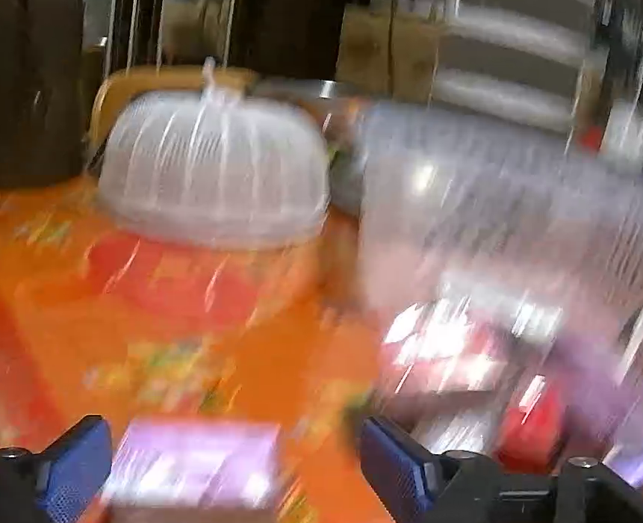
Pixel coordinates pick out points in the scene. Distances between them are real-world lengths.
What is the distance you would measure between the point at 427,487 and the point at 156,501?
0.108m

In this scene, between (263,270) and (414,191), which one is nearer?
(414,191)

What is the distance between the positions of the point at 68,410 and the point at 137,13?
1090mm

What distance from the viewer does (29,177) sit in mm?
531

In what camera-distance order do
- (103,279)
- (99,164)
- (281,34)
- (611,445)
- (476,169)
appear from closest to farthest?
(611,445), (476,169), (103,279), (99,164), (281,34)

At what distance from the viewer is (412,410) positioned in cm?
24.0

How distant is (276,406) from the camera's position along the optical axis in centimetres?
28.5

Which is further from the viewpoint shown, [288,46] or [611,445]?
[288,46]

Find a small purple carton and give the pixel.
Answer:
(195, 482)

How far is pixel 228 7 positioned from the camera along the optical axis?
126.3cm

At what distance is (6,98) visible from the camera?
486 millimetres

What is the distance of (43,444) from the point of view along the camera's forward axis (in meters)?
0.219

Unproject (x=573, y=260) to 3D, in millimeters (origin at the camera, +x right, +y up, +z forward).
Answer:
(179, 3, 366)

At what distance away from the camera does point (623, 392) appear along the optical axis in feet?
0.703

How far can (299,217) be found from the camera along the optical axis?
1.655 feet

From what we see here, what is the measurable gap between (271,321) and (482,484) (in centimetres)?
28.2

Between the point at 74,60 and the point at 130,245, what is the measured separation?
0.261 meters

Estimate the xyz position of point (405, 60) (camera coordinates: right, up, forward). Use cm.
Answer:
(22.7, 51.4, 135.9)
